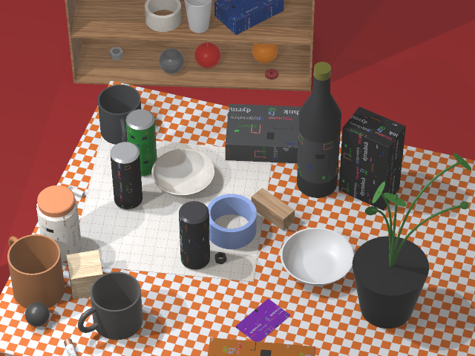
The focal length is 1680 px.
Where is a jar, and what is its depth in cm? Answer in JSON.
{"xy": [59, 219], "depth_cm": 293.8}
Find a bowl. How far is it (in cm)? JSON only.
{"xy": [317, 256], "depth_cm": 303.1}
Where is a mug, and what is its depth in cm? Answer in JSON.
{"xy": [35, 270], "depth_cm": 301.1}
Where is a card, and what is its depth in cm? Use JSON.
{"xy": [263, 320], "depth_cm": 293.7}
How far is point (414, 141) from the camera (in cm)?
424.9
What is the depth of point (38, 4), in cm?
459.9
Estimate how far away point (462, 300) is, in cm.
296.6
